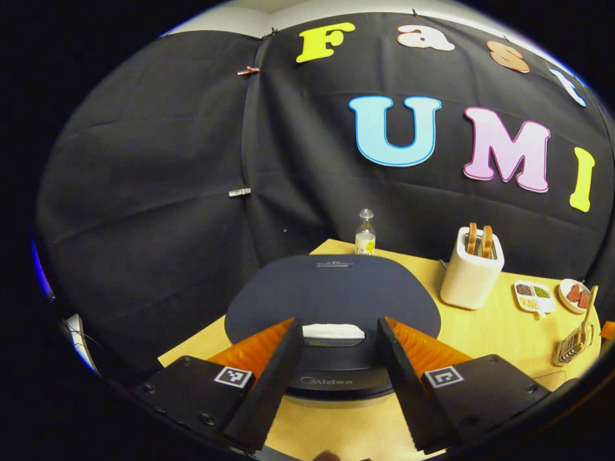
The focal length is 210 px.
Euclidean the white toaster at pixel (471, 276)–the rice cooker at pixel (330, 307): 0.373 m
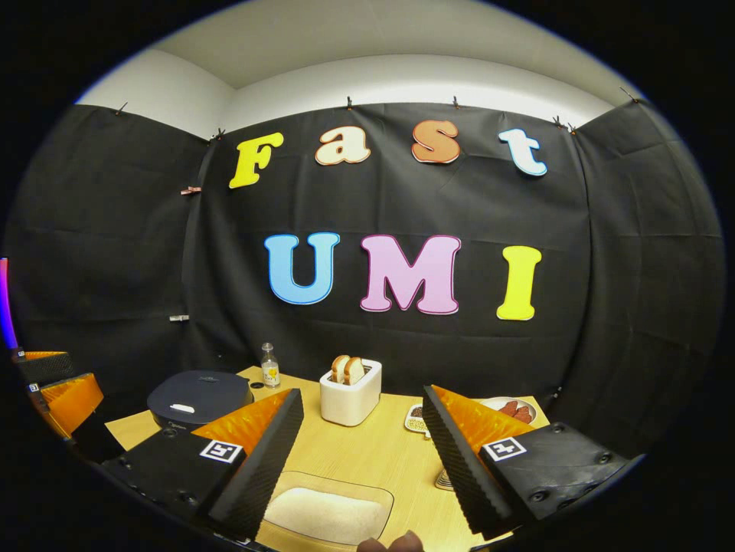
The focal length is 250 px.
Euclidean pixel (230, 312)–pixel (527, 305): 1.185 m
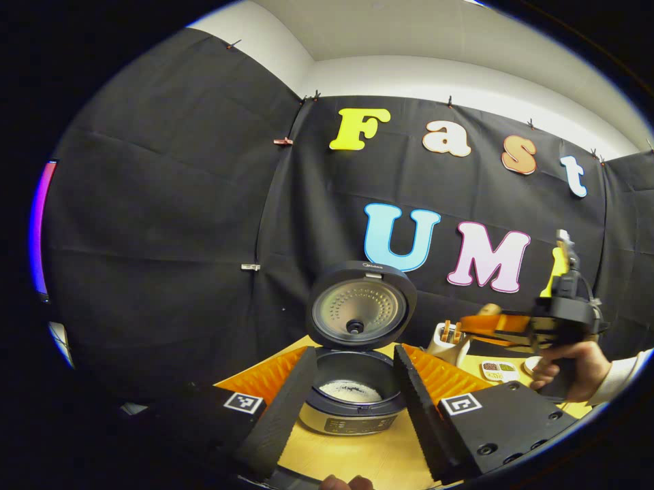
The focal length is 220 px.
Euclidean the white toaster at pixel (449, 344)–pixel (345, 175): 0.927 m
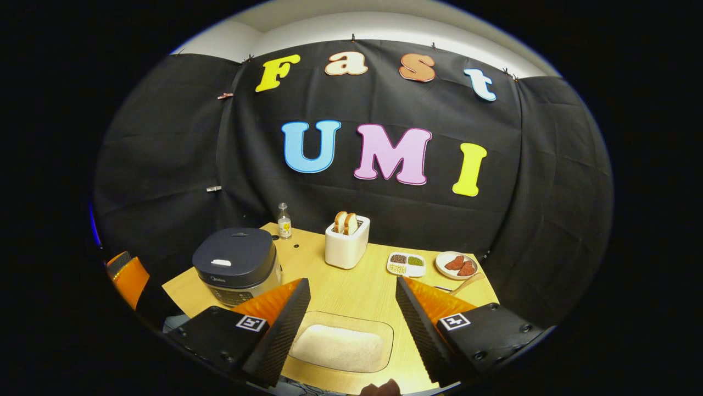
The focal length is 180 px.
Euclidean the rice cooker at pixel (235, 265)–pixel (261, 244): 0.114 m
